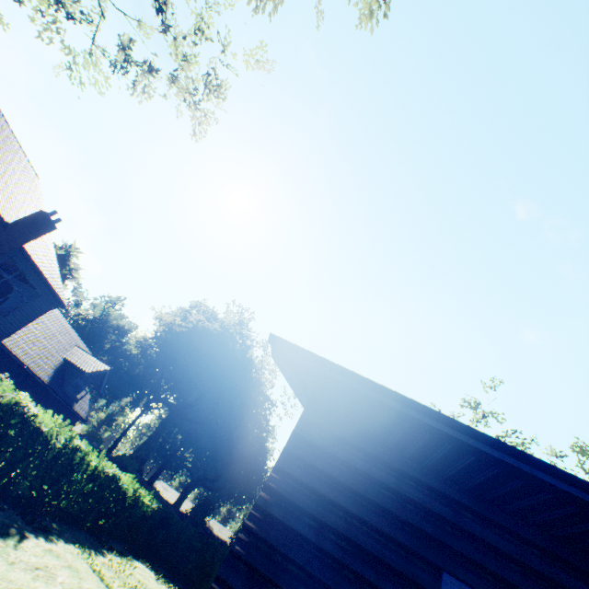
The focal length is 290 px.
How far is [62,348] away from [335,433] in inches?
1024

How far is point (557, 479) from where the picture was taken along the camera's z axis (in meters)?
2.70

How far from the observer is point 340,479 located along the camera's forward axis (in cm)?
369

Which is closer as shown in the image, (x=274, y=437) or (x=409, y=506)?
(x=409, y=506)

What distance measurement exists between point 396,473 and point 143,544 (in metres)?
23.1

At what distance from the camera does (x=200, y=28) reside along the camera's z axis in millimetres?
8172

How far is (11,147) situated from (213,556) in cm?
2886

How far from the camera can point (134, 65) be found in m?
9.16

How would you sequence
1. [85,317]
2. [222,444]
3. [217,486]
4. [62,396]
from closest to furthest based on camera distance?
[62,396], [222,444], [217,486], [85,317]

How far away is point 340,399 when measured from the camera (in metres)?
3.81

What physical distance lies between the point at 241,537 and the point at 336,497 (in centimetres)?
115

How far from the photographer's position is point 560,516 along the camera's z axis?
3.13 m

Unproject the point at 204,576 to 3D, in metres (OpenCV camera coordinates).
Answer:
(-5.73, 18.00, 18.80)

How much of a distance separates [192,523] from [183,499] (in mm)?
35775

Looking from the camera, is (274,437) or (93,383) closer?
(93,383)

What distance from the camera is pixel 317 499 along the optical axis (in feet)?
11.6

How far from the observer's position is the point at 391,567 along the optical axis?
10.3 ft

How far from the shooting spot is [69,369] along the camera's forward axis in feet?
73.1

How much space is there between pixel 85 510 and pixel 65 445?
4.64m

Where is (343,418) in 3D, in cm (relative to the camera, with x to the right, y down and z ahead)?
(68, 171, 408)

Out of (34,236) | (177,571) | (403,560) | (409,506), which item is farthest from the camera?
(177,571)

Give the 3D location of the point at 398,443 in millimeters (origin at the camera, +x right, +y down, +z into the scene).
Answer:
(1333, 1914, 3793)

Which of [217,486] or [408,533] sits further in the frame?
[217,486]
